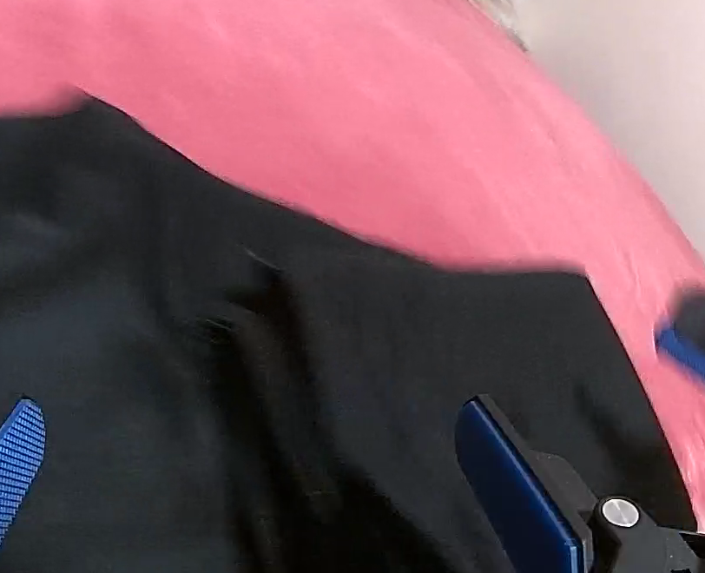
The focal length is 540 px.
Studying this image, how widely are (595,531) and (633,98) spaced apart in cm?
210.6

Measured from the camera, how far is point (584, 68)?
190.9 cm

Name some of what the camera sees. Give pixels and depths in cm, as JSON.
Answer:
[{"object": "pink-covered bed", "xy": [166, 7], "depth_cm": 34.0}]

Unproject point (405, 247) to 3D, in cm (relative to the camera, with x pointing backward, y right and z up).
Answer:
(-33.2, 3.4, 2.4)

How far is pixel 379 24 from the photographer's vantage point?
2.036 feet

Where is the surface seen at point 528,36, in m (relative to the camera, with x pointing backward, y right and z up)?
(-2.132, 0.839, 1.092)

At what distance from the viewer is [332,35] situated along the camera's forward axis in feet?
1.591

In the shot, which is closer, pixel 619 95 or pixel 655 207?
pixel 655 207

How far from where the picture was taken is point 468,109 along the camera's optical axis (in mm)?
587

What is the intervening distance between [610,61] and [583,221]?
65.04 inches

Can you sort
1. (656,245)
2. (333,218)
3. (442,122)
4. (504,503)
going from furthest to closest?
(656,245)
(442,122)
(333,218)
(504,503)

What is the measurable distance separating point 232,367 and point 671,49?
2100mm

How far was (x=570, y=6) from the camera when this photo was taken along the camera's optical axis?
76.27 inches

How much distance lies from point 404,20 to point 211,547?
0.755 metres

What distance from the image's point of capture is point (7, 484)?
0.257 feet

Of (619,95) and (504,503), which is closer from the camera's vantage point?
(504,503)

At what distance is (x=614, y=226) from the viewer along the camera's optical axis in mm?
664

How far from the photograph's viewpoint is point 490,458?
0.327 feet
